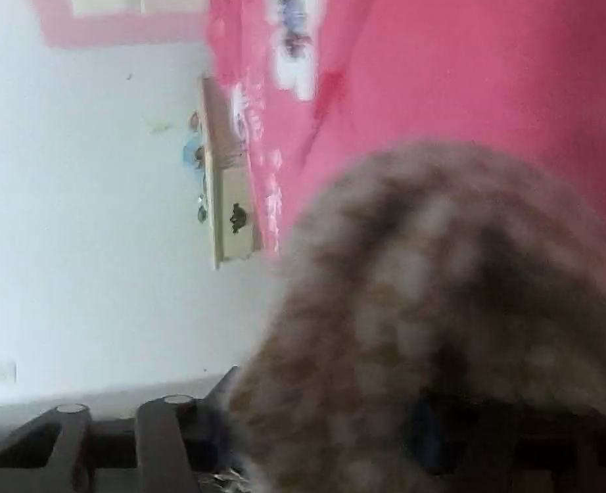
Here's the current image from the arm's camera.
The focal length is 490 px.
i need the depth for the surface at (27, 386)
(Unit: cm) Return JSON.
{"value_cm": 174.7}
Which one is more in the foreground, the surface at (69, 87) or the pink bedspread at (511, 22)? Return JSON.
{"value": "pink bedspread at (511, 22)"}
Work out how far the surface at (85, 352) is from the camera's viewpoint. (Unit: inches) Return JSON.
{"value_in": 70.7}
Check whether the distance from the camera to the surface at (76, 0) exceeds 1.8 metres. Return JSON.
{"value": false}
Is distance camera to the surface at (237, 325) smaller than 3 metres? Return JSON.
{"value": true}
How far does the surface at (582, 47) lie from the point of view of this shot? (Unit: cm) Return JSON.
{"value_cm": 15.4}
